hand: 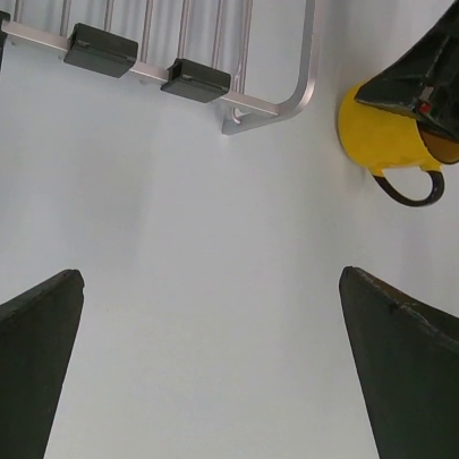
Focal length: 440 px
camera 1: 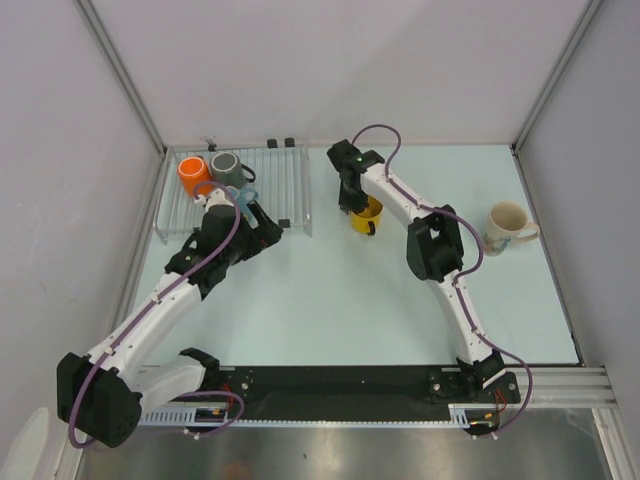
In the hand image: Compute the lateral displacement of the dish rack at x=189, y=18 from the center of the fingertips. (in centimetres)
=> Left by 1.6cm
